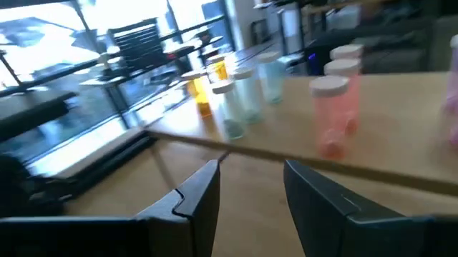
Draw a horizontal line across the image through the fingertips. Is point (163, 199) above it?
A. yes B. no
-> B
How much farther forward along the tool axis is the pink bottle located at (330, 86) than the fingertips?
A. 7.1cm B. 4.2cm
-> A
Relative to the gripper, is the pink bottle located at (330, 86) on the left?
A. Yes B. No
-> B
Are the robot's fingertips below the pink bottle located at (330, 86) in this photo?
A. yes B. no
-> A
